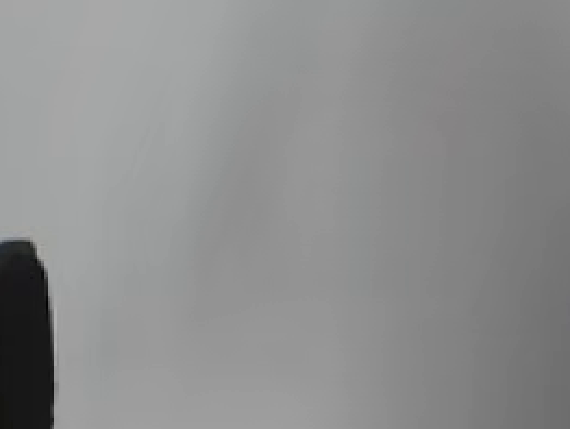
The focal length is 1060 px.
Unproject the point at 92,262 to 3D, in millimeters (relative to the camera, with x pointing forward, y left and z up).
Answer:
(273, 48, -12)

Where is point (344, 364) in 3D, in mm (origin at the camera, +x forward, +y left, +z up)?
(267, -15, -36)

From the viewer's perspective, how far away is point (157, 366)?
0.269m

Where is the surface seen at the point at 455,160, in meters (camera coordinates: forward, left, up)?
(0.274, -0.044, 0.014)

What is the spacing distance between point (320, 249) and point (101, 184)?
0.059 meters

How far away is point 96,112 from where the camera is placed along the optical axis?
0.280 metres

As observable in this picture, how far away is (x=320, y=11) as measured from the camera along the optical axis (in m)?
0.284

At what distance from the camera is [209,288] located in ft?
0.890

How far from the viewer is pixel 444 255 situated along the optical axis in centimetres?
27.0

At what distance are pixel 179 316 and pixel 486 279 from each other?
0.252 feet

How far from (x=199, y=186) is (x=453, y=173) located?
2.58 inches

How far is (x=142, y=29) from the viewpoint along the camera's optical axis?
0.934ft

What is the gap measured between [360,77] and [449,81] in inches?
0.93

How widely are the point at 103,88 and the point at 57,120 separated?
14 millimetres

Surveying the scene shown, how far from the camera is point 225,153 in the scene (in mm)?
278

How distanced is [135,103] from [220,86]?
0.023 meters

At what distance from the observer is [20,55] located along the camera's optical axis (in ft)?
0.930

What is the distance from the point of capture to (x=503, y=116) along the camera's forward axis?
0.905 ft
